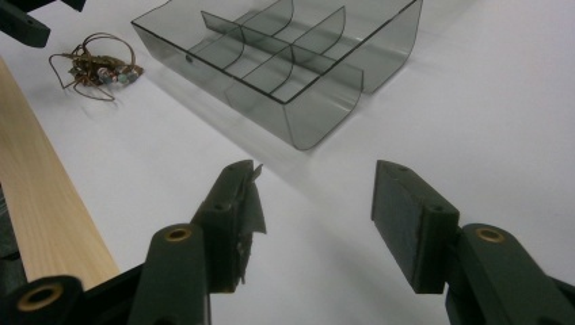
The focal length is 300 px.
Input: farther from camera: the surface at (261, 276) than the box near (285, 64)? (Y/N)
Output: N
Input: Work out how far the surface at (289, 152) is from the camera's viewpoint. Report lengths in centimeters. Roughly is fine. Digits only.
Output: 18
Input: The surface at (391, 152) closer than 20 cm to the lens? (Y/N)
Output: Y
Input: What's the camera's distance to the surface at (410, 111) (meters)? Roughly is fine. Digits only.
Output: 0.18
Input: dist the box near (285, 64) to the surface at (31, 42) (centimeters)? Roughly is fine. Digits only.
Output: 20
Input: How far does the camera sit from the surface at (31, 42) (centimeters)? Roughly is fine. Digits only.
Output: 23
